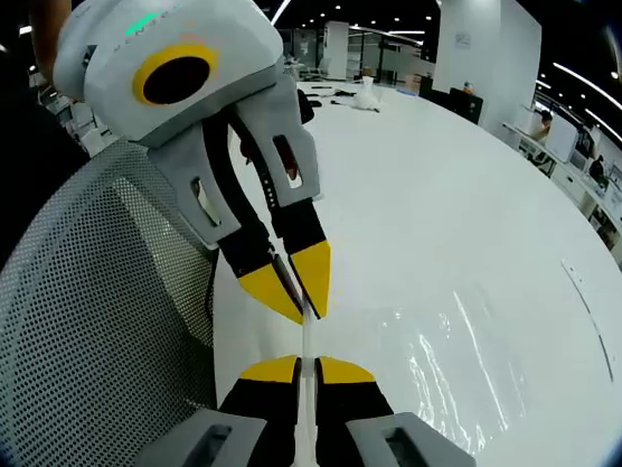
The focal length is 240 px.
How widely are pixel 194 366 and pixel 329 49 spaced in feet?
21.239

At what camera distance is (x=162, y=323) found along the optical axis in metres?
0.169

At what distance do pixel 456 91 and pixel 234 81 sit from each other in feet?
8.904

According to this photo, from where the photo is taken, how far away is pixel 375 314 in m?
0.209

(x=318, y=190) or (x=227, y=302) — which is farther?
(x=227, y=302)

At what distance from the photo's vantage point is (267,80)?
8.5 centimetres

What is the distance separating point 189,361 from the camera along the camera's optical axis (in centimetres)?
17.1

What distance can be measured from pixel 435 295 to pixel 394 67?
5.998 metres

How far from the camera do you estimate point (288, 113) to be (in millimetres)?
101

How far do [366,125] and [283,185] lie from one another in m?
0.610

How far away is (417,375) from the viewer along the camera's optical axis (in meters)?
0.163

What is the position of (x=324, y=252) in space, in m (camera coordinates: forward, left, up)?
(0.122, -0.007, -0.010)

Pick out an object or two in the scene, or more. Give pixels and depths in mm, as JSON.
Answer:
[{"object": "white table", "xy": [429, 202], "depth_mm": 350}, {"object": "bag", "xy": [450, 364], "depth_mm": 167}]

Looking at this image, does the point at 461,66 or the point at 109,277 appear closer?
the point at 109,277

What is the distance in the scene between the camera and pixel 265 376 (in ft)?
0.254

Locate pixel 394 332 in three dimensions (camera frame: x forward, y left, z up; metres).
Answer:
(0.195, -0.077, -0.090)

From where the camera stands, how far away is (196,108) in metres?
0.080

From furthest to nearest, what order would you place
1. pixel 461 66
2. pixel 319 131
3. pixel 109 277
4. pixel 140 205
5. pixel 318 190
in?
pixel 461 66 > pixel 319 131 > pixel 140 205 > pixel 109 277 > pixel 318 190
